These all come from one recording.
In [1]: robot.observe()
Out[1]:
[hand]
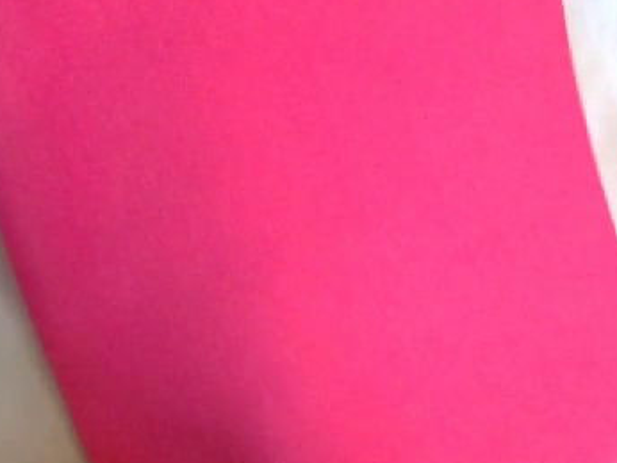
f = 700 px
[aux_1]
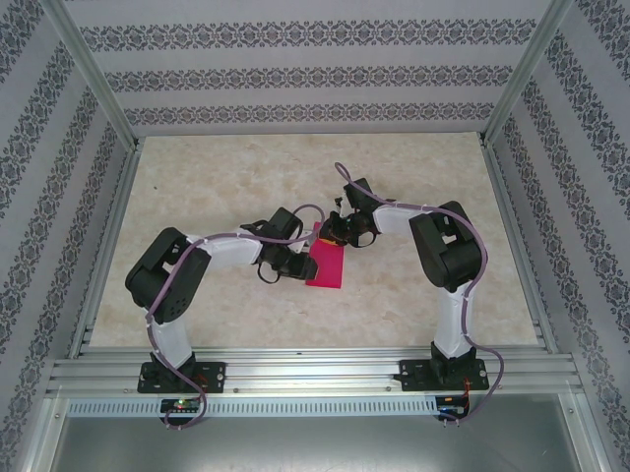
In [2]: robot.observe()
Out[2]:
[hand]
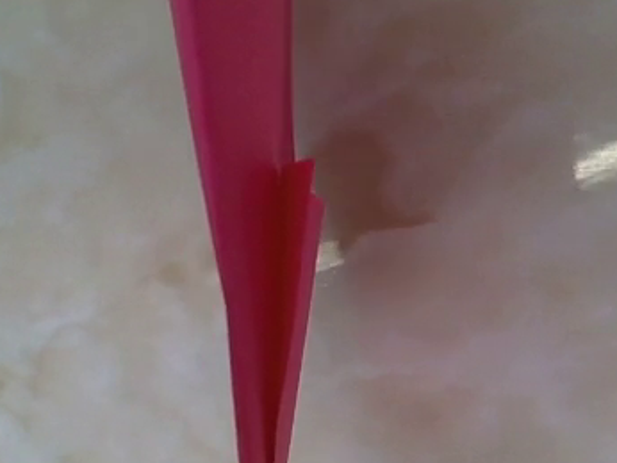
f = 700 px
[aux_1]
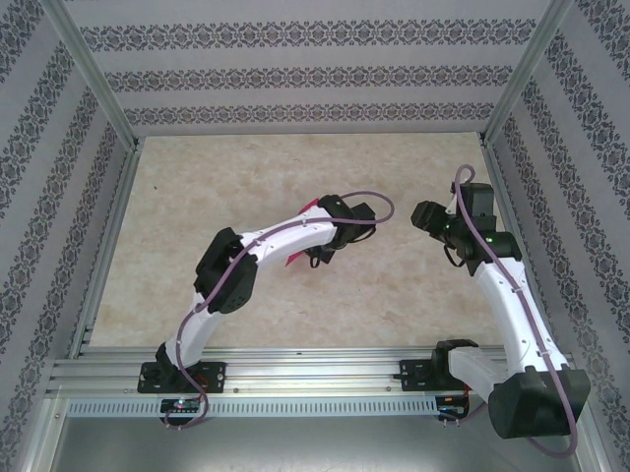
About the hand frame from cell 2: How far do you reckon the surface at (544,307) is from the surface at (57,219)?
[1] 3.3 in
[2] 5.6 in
[2]
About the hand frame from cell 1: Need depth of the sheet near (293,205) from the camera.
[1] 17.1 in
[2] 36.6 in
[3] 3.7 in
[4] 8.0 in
[3]
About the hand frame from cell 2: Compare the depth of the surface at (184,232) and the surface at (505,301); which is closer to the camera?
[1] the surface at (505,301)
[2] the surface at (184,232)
[1]
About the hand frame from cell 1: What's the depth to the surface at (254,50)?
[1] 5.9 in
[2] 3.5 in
[2]
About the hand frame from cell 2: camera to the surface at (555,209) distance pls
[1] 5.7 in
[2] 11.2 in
[1]
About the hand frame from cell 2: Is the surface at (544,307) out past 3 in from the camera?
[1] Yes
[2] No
[1]
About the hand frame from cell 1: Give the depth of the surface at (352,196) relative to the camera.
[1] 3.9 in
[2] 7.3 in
[1]
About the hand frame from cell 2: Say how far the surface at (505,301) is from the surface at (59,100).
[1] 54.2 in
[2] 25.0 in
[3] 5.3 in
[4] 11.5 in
[3]
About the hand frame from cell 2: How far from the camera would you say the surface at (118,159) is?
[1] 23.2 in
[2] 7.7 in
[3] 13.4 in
[2]
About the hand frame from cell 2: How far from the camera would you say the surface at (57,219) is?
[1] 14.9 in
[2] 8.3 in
[2]
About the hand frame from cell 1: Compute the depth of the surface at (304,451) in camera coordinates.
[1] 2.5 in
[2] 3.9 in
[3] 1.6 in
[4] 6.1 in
[2]
